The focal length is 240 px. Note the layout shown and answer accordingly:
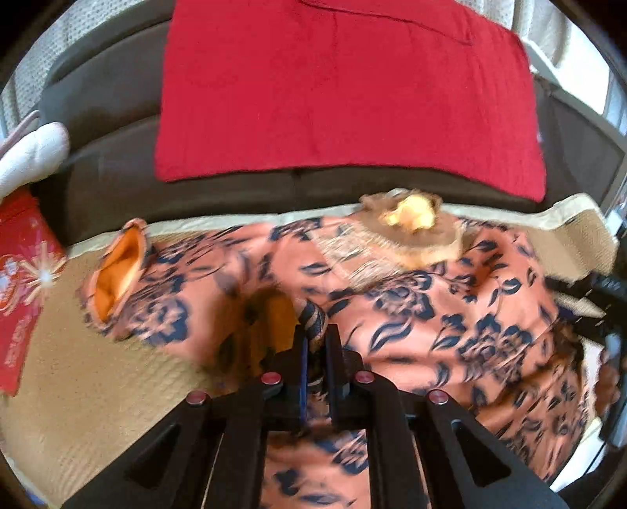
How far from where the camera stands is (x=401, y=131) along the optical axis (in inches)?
12.30

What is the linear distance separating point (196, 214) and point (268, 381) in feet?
1.077

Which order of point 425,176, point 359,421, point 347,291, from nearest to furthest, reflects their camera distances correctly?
1. point 359,421
2. point 347,291
3. point 425,176

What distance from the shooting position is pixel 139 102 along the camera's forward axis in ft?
0.807

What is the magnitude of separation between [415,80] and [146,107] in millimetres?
446

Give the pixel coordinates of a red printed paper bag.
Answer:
(19, 282)

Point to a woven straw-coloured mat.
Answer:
[78,392]

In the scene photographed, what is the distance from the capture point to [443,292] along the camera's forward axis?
188 mm

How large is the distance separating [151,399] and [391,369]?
0.655 feet

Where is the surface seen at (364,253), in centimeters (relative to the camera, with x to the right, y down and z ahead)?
(5.5, -1.6, 25.4)

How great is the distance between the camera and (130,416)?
0.140m

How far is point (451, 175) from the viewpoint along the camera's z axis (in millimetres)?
347

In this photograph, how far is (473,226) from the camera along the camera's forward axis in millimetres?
289

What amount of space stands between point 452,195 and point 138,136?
53.1cm

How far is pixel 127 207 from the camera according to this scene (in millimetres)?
293

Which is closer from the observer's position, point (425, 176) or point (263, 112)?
point (263, 112)

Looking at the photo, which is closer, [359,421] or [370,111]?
[359,421]

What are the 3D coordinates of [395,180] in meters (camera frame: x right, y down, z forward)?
(0.131, -0.141, 0.348)

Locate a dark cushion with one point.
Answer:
[110, 156]

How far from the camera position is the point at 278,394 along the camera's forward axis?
0.070m

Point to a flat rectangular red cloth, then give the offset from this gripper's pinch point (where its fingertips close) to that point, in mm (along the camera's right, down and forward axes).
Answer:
(345, 89), offset (48, -301, 153)
